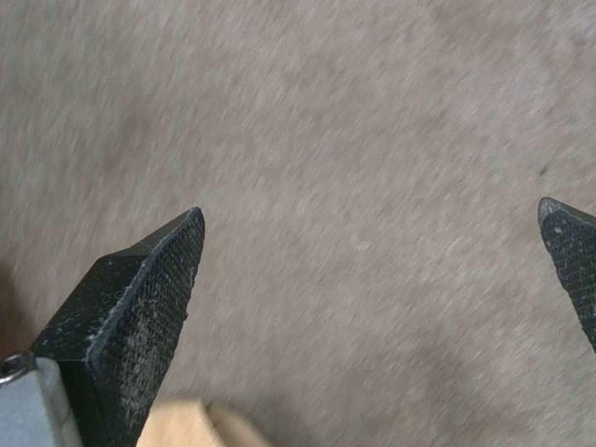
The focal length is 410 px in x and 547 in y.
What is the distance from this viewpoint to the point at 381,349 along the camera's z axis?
27.0 centimetres

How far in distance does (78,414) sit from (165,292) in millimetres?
28

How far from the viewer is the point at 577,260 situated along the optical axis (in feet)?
0.329

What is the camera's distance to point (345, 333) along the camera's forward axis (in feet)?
0.893

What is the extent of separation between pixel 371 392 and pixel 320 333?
1.77 inches

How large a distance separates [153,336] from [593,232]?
10.8cm

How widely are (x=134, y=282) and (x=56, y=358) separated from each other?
0.061 feet

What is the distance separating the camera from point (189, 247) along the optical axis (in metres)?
0.115

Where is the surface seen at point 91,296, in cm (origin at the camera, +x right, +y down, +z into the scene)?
(-4.2, 1.1, 8.7)

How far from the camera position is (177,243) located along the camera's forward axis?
0.108 m

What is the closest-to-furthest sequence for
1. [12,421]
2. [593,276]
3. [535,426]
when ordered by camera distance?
[12,421] → [593,276] → [535,426]

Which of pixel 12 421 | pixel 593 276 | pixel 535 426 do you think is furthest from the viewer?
pixel 535 426

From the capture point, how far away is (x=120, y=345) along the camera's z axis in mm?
83

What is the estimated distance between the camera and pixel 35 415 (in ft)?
0.222

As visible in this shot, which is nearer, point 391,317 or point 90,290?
point 90,290

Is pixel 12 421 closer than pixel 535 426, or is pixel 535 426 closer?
pixel 12 421

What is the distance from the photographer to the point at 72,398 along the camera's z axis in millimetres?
77

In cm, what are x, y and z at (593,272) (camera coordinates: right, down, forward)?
(7.4, 0.9, 9.4)

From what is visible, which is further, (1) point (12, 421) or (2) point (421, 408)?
(2) point (421, 408)

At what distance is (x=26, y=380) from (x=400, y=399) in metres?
0.235

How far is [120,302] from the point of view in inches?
3.34

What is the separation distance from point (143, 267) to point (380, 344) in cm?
20.6

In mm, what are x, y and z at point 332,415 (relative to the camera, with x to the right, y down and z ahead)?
(23, 94, 265)
